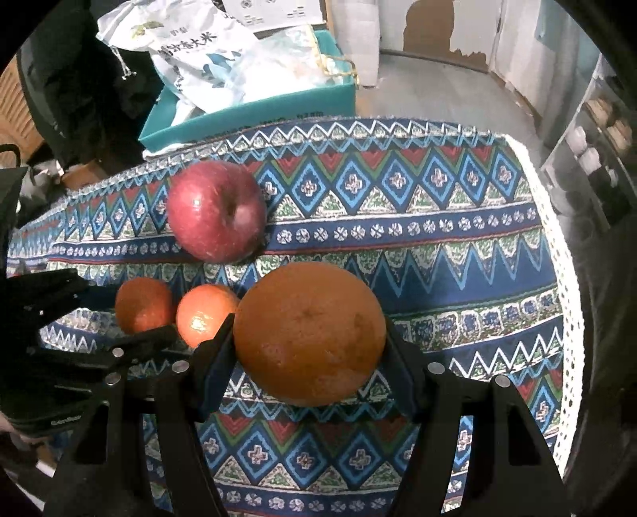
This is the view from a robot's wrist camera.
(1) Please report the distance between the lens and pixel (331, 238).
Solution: 0.182 m
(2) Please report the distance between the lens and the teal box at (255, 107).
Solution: 0.285 m
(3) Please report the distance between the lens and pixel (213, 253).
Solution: 0.144 m
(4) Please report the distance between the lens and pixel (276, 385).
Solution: 0.087 m
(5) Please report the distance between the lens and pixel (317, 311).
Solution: 0.087 m
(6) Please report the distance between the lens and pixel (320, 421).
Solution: 0.135 m
